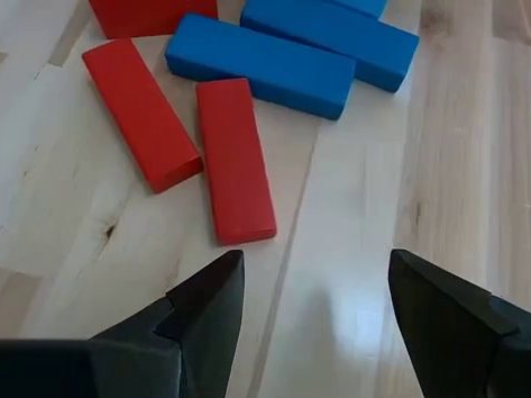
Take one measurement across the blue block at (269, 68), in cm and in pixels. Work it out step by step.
True size ~ 8.9 cm
Opposite edges: (171, 41), (348, 90)
Size in pixels = sqrt((348 - 171)**2 + (90 - 41)**2) = 184 px
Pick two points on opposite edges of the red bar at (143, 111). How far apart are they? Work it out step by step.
True size ~ 2.3 cm
Opposite edges: (118, 125), (165, 100)
Size in pixels = sqrt((165 - 118)**2 + (125 - 100)**2) = 53 px
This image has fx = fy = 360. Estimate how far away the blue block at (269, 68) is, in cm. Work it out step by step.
Distance = focal length * true size / size in pixels = 360 * 8.9 / 184 = 17.4 cm
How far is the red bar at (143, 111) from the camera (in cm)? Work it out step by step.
Distance = focal length * true size / size in pixels = 360 * 2.3 / 53 = 15.6 cm
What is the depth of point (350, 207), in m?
0.17
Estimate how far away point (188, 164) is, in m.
0.15
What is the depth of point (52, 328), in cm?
13.9
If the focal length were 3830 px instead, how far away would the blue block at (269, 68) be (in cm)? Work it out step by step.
Distance = focal length * true size / size in pixels = 3830 * 8.9 / 184 = 185.3 cm
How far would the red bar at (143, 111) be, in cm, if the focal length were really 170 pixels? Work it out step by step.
Distance = focal length * true size / size in pixels = 170 * 2.3 / 53 = 7.4 cm
